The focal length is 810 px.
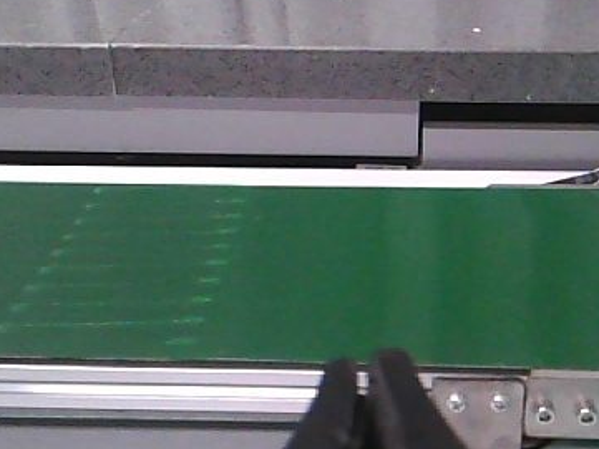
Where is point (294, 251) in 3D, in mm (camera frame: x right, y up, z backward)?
(-2, -12, -381)

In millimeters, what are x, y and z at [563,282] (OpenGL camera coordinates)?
(114, -25, -346)

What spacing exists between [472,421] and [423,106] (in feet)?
1.141

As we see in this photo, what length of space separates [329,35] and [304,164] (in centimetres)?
10.2

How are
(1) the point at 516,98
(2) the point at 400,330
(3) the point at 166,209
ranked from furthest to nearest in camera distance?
(1) the point at 516,98 > (3) the point at 166,209 > (2) the point at 400,330

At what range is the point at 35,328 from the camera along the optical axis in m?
0.336

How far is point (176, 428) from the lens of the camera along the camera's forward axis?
0.374 meters

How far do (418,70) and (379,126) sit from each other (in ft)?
0.193

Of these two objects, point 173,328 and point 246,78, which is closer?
point 173,328

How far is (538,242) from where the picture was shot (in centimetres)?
37.7

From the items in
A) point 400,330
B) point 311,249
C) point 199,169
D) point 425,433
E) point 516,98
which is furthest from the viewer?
point 199,169

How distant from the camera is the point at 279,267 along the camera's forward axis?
36.9cm

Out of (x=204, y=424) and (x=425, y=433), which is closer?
(x=425, y=433)

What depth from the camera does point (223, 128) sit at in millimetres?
626

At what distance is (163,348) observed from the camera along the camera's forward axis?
32.0 centimetres

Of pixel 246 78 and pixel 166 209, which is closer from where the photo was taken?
pixel 166 209

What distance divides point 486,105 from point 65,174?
12.79 inches

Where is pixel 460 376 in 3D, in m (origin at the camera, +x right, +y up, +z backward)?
(0.059, -0.056, -0.300)

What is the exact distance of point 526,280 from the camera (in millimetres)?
349

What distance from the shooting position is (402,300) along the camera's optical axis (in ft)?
1.117

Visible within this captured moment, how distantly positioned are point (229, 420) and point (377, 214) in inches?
5.32

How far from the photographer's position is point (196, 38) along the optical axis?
0.603m

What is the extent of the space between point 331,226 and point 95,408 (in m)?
0.140
